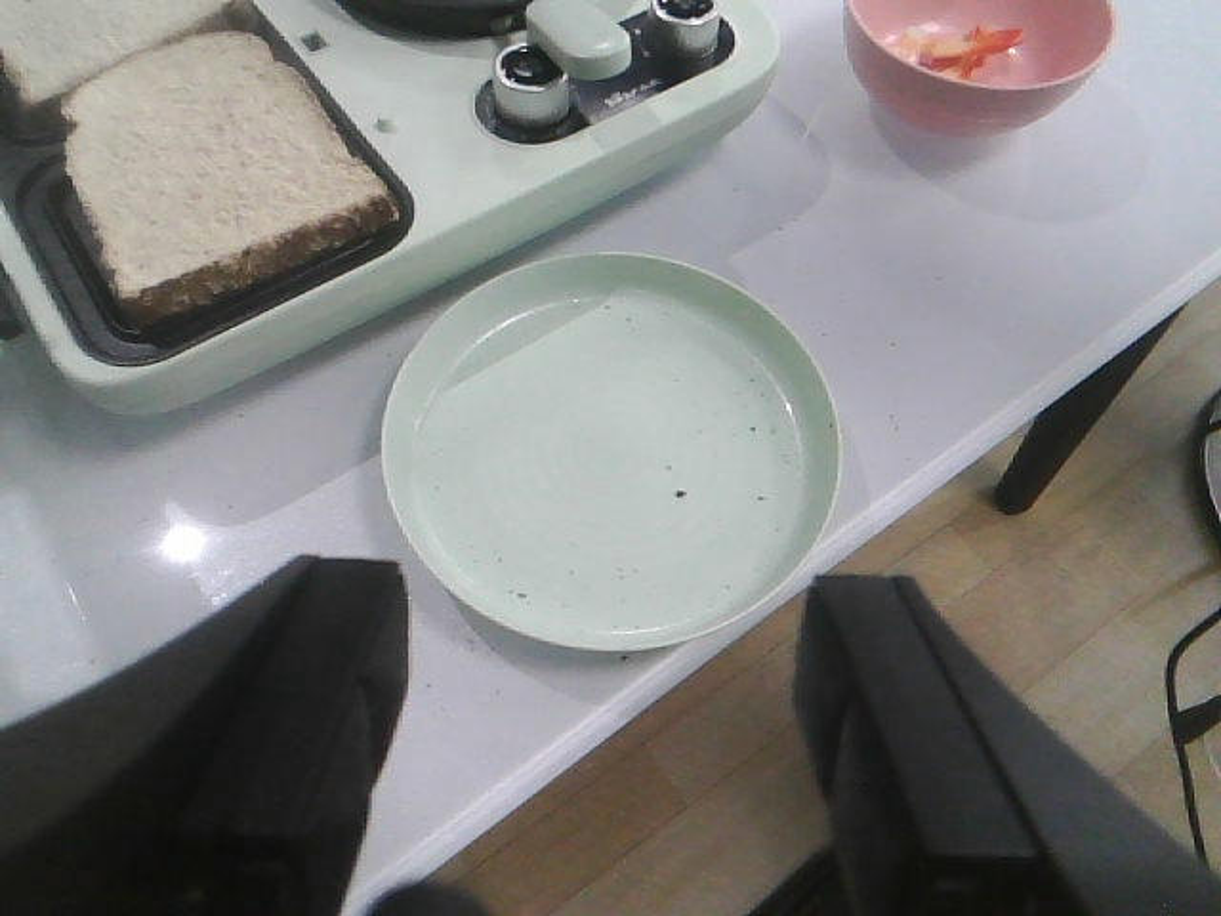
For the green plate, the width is 0.183 meters.
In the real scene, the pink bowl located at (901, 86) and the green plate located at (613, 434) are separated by 0.227 meters, point to point.
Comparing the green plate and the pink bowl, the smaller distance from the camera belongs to the green plate.
